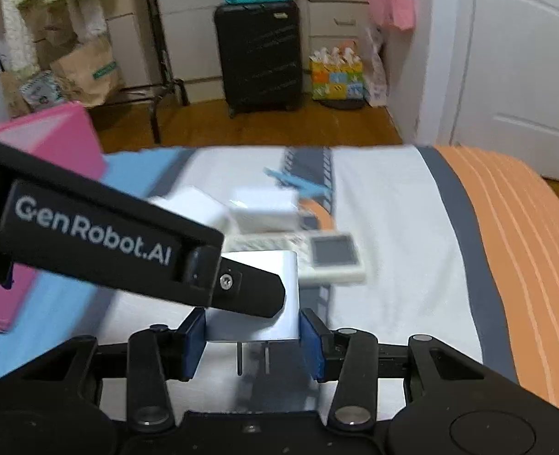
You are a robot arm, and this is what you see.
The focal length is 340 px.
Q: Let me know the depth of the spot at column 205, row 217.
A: Maybe 30.4 centimetres.
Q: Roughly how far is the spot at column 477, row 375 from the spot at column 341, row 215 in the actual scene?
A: About 27.6 centimetres apart.
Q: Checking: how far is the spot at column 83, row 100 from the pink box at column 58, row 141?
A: Estimated: 128.9 centimetres.
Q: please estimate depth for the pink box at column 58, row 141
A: Somewhere near 32.7 centimetres.
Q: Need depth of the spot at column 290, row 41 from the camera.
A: Close to 130.2 centimetres.
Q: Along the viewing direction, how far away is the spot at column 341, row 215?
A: Depth: 33.9 centimetres.
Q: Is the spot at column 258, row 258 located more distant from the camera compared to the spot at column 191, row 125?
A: No
